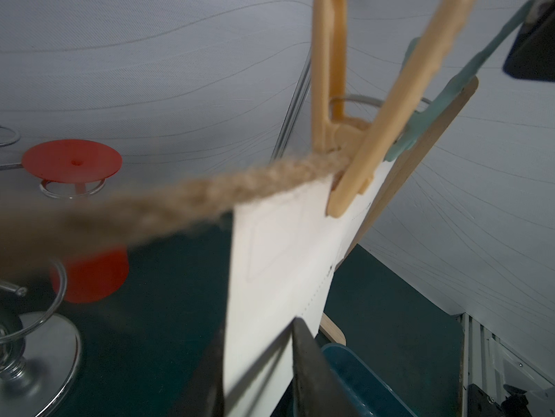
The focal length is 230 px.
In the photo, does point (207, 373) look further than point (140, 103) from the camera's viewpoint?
No

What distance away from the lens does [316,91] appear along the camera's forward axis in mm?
74

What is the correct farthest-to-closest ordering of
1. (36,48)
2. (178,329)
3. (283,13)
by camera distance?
(283,13), (178,329), (36,48)

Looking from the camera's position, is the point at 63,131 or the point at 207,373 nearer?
the point at 207,373

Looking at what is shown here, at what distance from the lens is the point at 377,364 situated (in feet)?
1.640

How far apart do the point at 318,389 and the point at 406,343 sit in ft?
2.028

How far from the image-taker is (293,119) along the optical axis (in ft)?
2.634

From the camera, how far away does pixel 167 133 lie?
0.459 meters

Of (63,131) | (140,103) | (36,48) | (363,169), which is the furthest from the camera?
(140,103)

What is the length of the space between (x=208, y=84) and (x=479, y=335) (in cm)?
89.0

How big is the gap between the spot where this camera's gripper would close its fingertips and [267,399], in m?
0.029

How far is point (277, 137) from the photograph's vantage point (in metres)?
0.838

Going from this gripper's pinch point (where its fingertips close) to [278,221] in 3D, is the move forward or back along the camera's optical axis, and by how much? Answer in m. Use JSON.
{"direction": "back", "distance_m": 0.045}

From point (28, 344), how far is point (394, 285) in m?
0.769

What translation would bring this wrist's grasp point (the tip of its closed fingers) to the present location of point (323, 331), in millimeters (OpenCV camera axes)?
(99, 190, 402)

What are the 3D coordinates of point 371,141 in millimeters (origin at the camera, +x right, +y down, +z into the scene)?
(25, -17, 63)

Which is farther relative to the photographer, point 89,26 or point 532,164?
point 532,164

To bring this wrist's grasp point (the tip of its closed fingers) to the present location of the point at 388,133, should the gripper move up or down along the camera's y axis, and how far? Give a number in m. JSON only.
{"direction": "up", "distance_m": 0.066}

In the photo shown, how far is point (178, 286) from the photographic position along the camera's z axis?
461mm

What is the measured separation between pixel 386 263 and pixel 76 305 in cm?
80.6

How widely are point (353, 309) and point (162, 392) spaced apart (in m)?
0.421

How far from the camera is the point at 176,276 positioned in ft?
1.552

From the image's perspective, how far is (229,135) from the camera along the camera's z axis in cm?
61.5

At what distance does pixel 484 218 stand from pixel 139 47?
79.5 centimetres

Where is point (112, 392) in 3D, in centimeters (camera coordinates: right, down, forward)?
(-23.7, 24.6, 32.3)

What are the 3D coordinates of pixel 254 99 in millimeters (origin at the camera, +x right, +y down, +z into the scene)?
(-64, -273, 610)

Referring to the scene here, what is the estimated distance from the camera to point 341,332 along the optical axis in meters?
0.506
